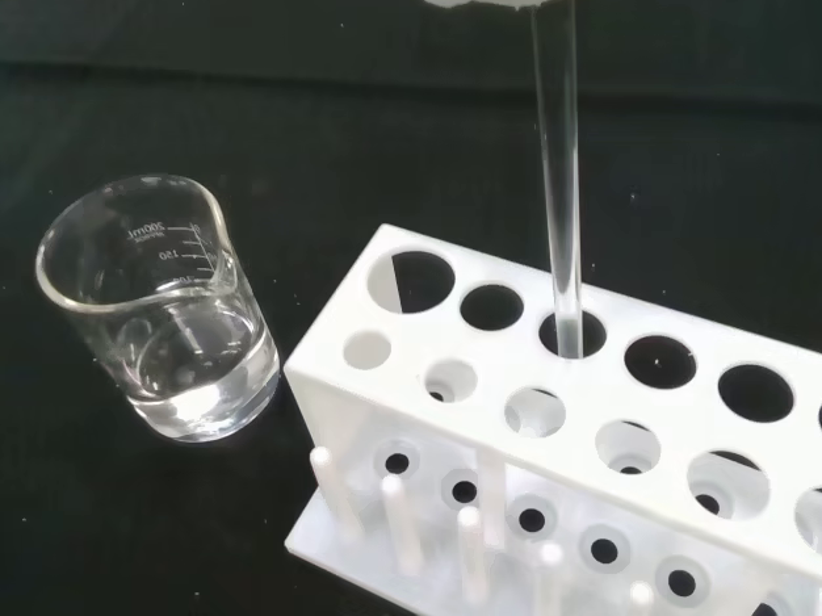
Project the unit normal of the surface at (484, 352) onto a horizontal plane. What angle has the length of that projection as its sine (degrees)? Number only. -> 5
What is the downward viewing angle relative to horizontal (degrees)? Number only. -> 52
